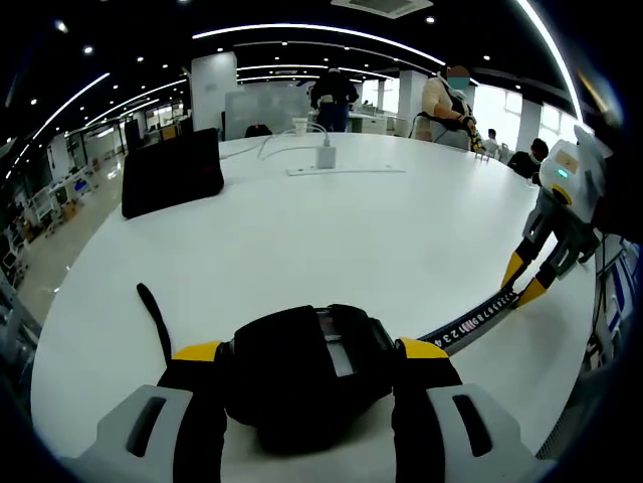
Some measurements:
Is point x=360, y=151 farther from the camera than the black tape measure case near x=306, y=366? Answer in JSON.
Answer: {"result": true}
Quick one: depth of point x=186, y=342 (cm)? Round it. Answer in JSON.
Answer: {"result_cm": 15}
depth of point x=400, y=85
[cm] Round it. Answer in JSON.
Answer: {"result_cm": 458}
the depth at point x=366, y=95 (cm)? Round it. Answer in JSON.
Answer: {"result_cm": 532}
Quick one: depth of point x=250, y=113 (cm)? Round it. Answer in JSON.
Answer: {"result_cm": 92}
